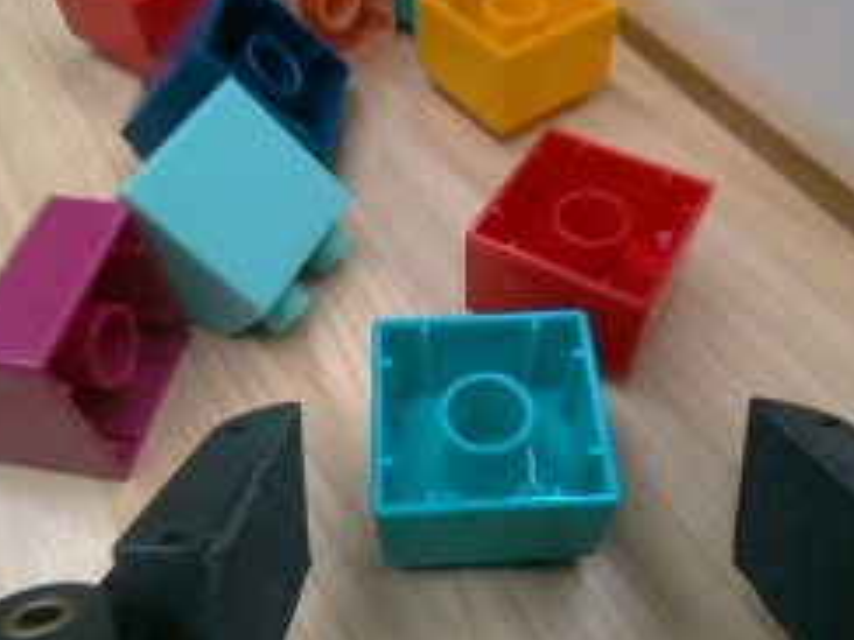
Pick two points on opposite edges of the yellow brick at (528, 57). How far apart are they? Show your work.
True span ~ 4.3 cm
Edges: (418, 57), (610, 57)
Apparent span = 610 - 418 = 192 px
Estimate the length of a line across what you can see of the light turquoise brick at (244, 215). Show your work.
True span ~ 3.5 cm
Edges: (171, 289), (310, 151)
Apparent span = sqrt((310 - 171)**2 + (289 - 151)**2) = 196 px
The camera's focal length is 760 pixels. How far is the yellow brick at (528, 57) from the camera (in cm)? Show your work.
Distance = focal length * true span / apparent span = 760 * 4.3 / 192 = 17.0 cm
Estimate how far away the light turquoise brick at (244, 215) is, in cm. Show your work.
Distance = focal length * true span / apparent span = 760 * 3.5 / 196 = 13.6 cm
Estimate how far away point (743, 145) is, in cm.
16.9
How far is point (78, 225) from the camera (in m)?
0.111
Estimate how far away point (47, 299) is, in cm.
10.4
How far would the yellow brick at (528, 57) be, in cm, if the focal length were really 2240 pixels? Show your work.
Distance = focal length * true span / apparent span = 2240 * 4.3 / 192 = 50.2 cm
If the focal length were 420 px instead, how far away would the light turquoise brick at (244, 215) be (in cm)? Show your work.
Distance = focal length * true span / apparent span = 420 * 3.5 / 196 = 7.5 cm
